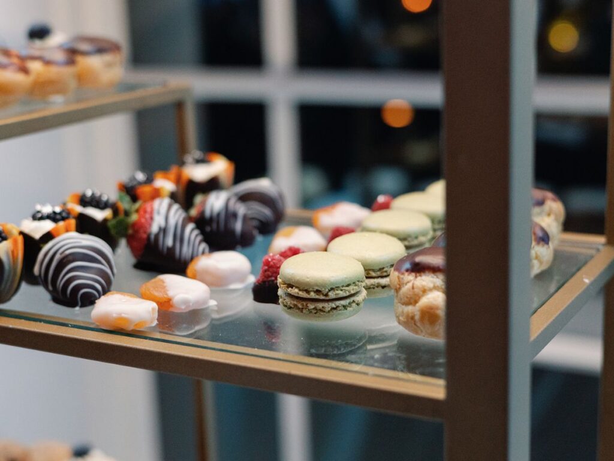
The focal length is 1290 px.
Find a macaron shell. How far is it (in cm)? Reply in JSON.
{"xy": [321, 271], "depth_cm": 62.4}
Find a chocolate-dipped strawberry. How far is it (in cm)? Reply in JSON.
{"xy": [160, 235], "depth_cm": 69.4}
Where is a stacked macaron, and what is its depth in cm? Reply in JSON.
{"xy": [321, 286], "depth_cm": 61.6}
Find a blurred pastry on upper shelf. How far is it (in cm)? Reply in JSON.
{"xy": [96, 60], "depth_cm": 79.1}
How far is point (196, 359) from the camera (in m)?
0.587
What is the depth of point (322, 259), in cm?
63.8
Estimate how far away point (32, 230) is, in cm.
67.4
